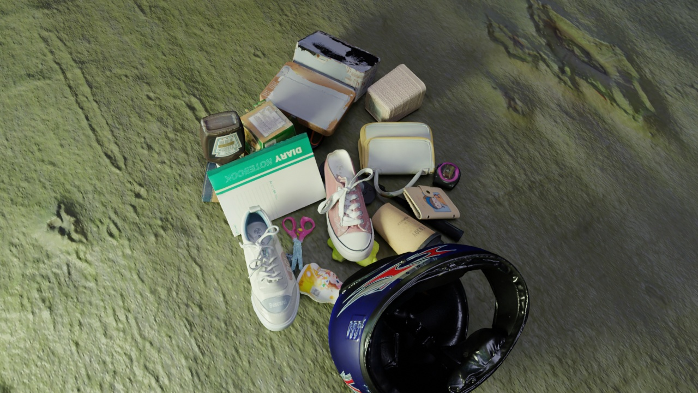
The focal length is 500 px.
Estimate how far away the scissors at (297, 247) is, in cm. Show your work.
Opposite edges: (290, 216), (300, 269)
Physical size parallel to the image plane ~ 10.9 cm
Size in the image = sqrt((300 - 290)**2 + (269 - 216)**2) = 54 px
Distance from the camera = focal length * physical size / size in the image = 500 * 10.9 / 54 = 100.9 cm
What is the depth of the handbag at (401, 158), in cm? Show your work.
Opposite edges: (359, 158), (434, 158)
Physical size parallel to the image plane ~ 16.5 cm
Size in the image = 434 - 359 = 75 px
Distance from the camera = focal length * physical size / size in the image = 500 * 16.5 / 75 = 110.0 cm
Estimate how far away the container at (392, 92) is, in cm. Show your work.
Opposite edges: (370, 114), (419, 78)
Physical size parallel to the image plane ~ 14.1 cm
Size in the image = sqrt((419 - 370)**2 + (114 - 78)**2) = 61 px
Distance from the camera = focal length * physical size / size in the image = 500 * 14.1 / 61 = 115.6 cm
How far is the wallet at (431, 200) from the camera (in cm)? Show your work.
Opposite edges: (404, 189), (459, 217)
Physical size parallel to the image plane ~ 13.0 cm
Size in the image = sqrt((459 - 404)**2 + (217 - 189)**2) = 62 px
Distance from the camera = focal length * physical size / size in the image = 500 * 13.0 / 62 = 104.8 cm
